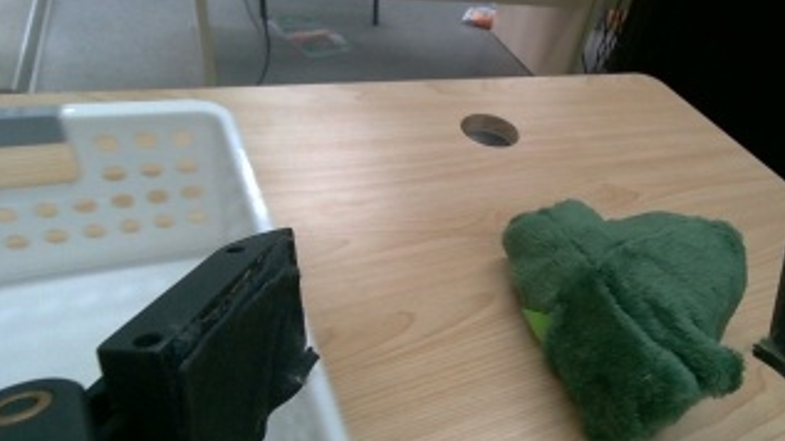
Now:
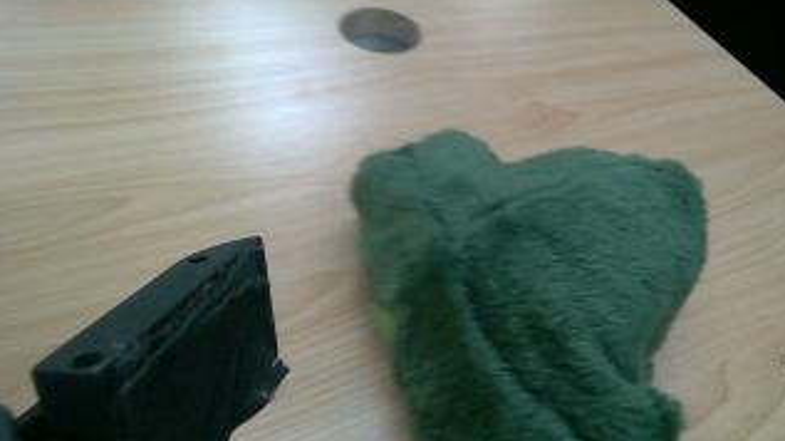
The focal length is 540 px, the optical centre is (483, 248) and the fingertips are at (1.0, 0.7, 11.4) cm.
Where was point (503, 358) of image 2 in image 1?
[638, 323]
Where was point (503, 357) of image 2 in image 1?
[638, 323]
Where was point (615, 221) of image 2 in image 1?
[692, 253]
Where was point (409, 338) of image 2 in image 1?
[566, 323]
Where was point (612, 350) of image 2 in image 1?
[699, 324]
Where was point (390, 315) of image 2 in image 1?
[545, 314]
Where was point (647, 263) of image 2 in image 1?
[714, 278]
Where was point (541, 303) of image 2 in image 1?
[657, 294]
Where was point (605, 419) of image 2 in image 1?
[701, 355]
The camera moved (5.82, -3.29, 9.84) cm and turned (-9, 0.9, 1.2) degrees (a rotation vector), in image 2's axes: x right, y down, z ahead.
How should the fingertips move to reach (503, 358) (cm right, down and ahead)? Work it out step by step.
In image 1: (638, 323)
Lens distortion: small
With the camera's turn undone = (638, 323) rotated by (9, -0.9, -1.2) degrees = (628, 234)
Disparity in x = 628 - 503 = 125 px
Pixels from centre = 628 - 483 = 145 px
Depth = (focal length * move right - pixels from centre * move ahead) / disparity = (540 * 5.82 - 145 * 9.84) / 125 = (3142.8 - 1426.8) / 125 = 1716 / 125 = 13.7 cm
Right of the camera = (x - centre x) * depth / focal length = (503 - 483) * 13.7 / 540 = 0.5 cm
Down from the camera = (y - centre y) * depth / focal length = (358 - 248) * 13.7 / 540 = 2.8 cm
From the fingertips = (right, down, depth) - fingertips = (0.5, 2.8, 13.7) - (1.0, 0.7, 11.4) = (-0.5, 2.1, 2.3) cm
Is that point where the fingertips would close? no
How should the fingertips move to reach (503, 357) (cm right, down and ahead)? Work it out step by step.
In image 1: (638, 323)
Lens distortion: small
With the camera's turn undone = (638, 323) rotated by (9, -0.9, -1.2) degrees = (628, 234)
Disparity in x = 628 - 503 = 125 px
Pixels from centre = 628 - 483 = 145 px
Depth = (focal length * move right - pixels from centre * move ahead) / disparity = (540 * 5.82 - 145 * 9.84) / 125 = (3142.8 - 1426.8) / 125 = 1716 / 125 = 13.7 cm
Right of the camera = (x - centre x) * depth / focal length = (503 - 483) * 13.7 / 540 = 0.5 cm
Down from the camera = (y - centre y) * depth / focal length = (357 - 248) * 13.7 / 540 = 2.8 cm
From the fingertips = (right, down, depth) - fingertips = (0.5, 2.8, 13.7) - (1.0, 0.7, 11.4) = (-0.5, 2.1, 2.3) cm
Is that point where the fingertips would close? no
